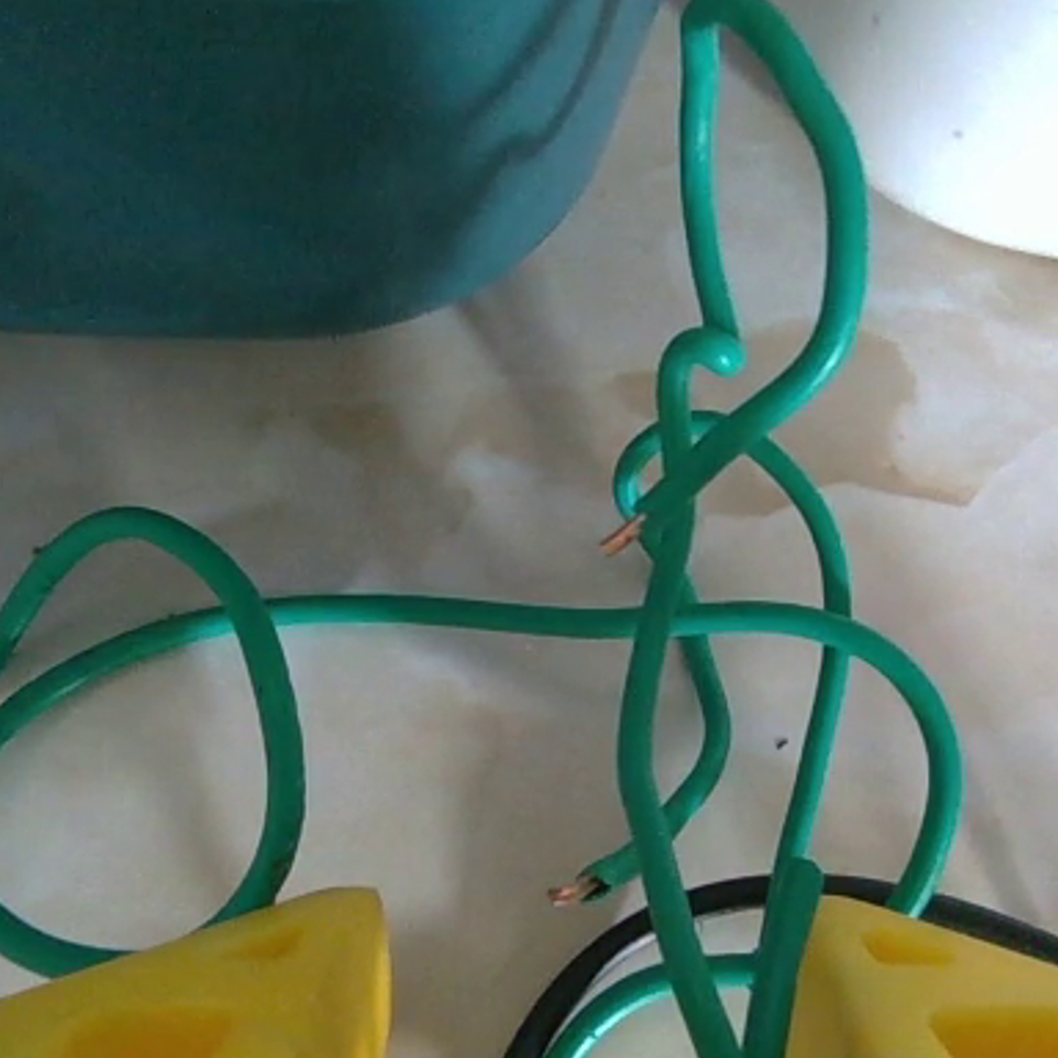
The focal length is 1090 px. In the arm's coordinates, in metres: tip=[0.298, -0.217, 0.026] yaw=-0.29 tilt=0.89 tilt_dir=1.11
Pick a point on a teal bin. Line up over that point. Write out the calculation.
Teal bin: at (150, 103)
Spot straight below the gripper: (554, 957)
Offset right in the image ~ -0.040 m
Offset up in the image ~ 0.056 m
Image right, in the arm's axes = (cos(yaw), sin(yaw)) = (cos(-0.29), sin(-0.29)) = (0.958, -0.286)
Image up, in the arm's axes = (-sin(yaw), cos(yaw)) = (0.286, 0.958)
Move = offset right * image right + offset up * image up = -0.040 * (0.958, -0.286) + 0.056 * (0.286, 0.958) = (-0.022, 0.065) m
Goal = tip + move = (0.298, -0.217) + (-0.022, 0.065) = (0.276, -0.152) m
Length of the move = sqrt((-0.022)**2 + 0.065**2) = 0.069 m
Lined up before moving (within 0.02 m)? 0.069 >= 0.02, so no
